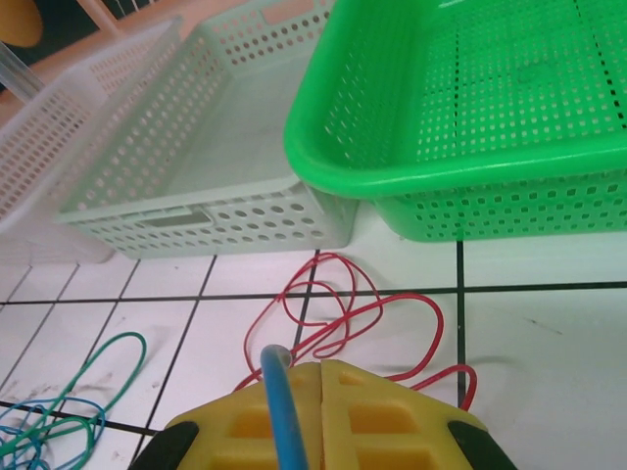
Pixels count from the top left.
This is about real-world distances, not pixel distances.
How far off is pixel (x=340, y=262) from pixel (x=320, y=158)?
98 millimeters
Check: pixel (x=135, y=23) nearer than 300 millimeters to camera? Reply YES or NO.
NO
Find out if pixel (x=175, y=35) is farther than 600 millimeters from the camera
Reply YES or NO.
NO
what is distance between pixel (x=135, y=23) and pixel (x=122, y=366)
552 millimeters
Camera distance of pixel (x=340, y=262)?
271 millimeters
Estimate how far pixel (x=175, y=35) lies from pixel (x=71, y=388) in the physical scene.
398 millimeters
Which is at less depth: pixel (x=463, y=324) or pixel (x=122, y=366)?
pixel (x=463, y=324)
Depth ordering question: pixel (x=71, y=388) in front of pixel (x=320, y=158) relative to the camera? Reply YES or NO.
NO
